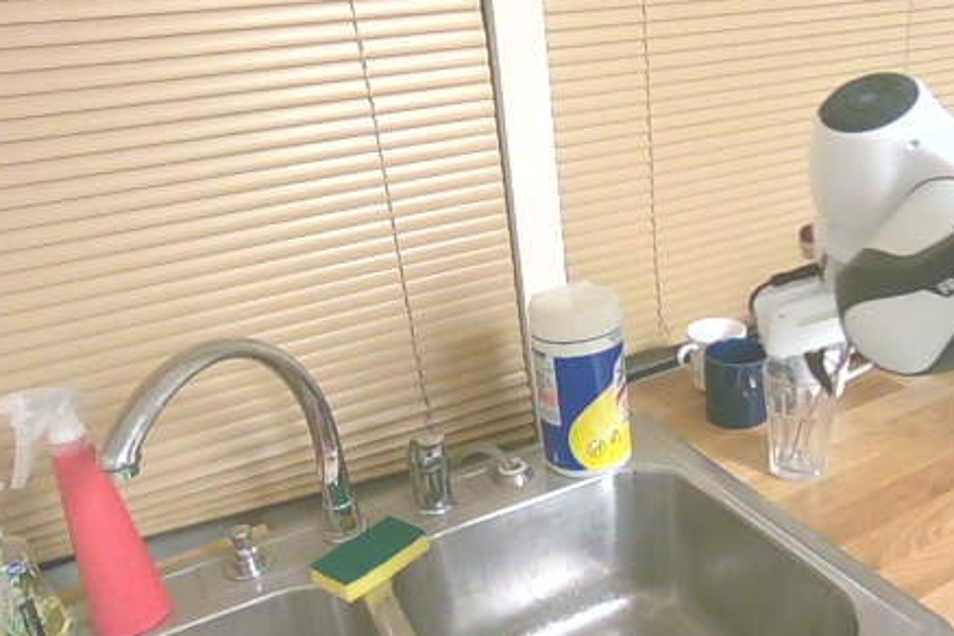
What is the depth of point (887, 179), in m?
0.607
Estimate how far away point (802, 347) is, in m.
0.787
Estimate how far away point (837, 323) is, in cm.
76.7
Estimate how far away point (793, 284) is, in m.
0.740
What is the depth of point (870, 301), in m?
0.565
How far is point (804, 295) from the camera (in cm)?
73.7
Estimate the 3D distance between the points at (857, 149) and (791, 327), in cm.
20.6
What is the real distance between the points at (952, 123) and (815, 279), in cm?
18.6
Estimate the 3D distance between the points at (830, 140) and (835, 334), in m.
0.223
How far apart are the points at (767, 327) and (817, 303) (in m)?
0.048
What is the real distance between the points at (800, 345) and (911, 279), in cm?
25.2
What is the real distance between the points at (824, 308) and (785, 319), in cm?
3.6
